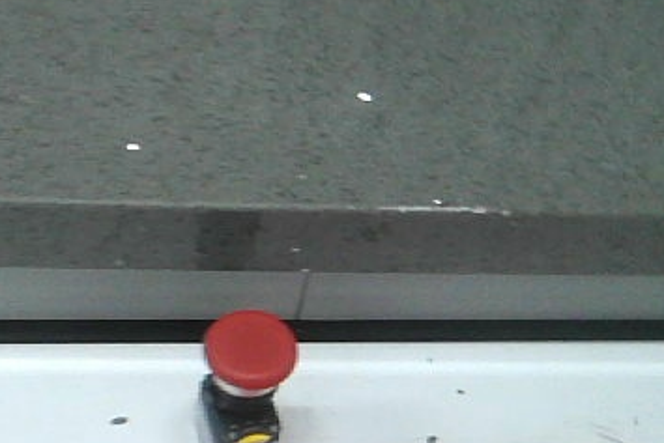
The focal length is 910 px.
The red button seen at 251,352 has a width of 0.036 m.
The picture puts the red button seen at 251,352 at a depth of 0.364 m.
